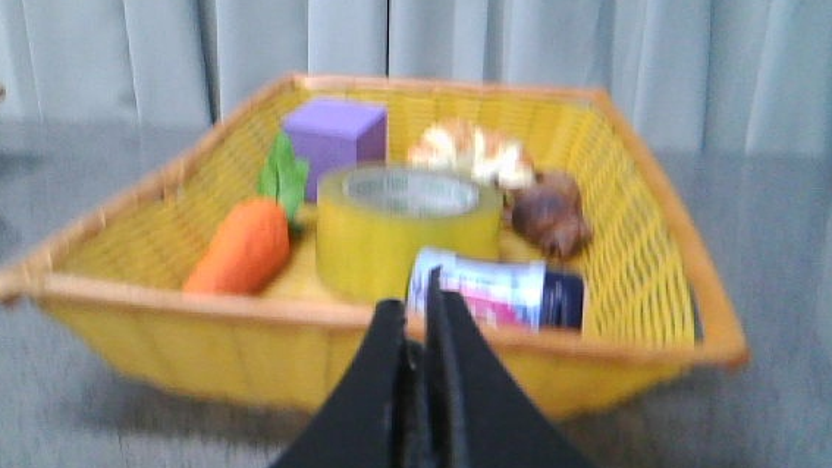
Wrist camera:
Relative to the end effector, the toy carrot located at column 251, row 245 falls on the left.
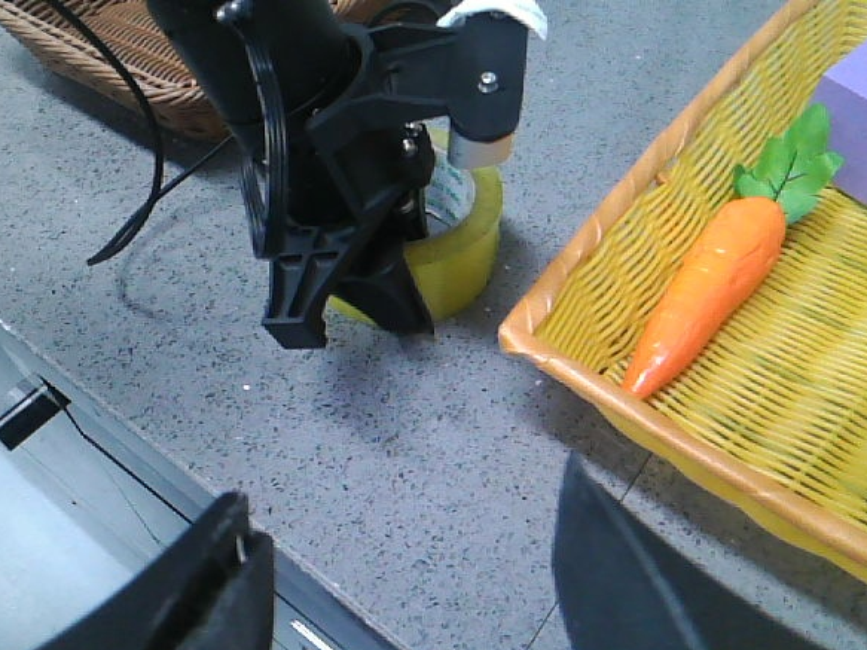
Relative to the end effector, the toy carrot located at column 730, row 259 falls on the right.
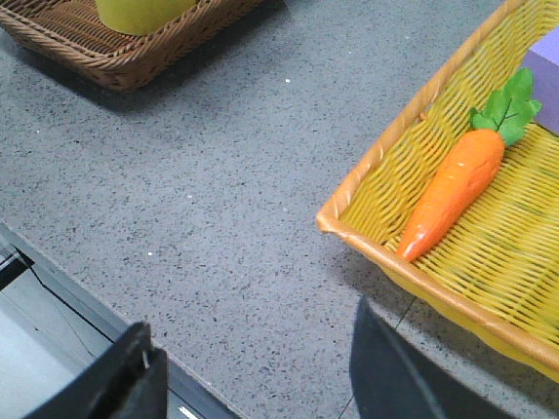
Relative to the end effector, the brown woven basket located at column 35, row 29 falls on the left.
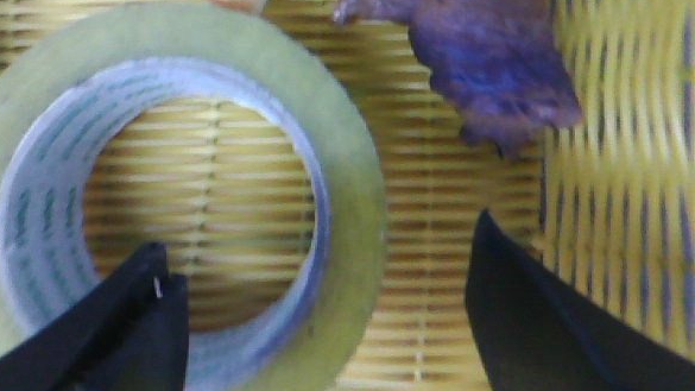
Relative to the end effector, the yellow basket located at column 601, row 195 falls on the right.
